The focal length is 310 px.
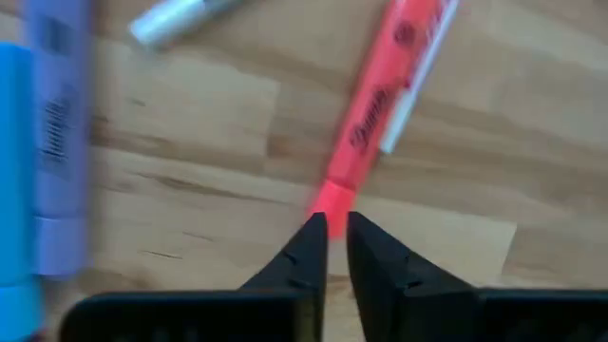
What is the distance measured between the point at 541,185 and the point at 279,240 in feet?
0.492

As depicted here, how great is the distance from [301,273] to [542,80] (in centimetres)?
17.1

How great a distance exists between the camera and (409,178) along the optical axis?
6.26 inches

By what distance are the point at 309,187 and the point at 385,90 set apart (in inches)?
2.25

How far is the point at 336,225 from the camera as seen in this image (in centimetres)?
14.3

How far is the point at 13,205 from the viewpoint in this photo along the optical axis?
119mm

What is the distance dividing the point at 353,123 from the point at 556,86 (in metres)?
0.117

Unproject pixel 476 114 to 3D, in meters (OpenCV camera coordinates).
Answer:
(0.086, -0.029, 0.158)

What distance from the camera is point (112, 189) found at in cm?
13.8

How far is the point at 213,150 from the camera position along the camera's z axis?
0.141 m

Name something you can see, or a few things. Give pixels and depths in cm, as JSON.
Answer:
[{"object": "red marker", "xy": [377, 103], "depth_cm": 13.3}, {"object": "purple marker", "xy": [55, 133], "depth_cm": 11.6}]

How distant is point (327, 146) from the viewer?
0.488ft

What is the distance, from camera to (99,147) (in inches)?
5.24

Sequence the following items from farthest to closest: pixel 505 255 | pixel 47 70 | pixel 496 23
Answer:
pixel 505 255 > pixel 496 23 > pixel 47 70

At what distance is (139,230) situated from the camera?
14.3 centimetres

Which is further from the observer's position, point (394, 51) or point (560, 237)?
point (560, 237)

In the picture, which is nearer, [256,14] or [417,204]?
[256,14]

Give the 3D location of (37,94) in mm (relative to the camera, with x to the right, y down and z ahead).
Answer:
(-101, -28, 112)
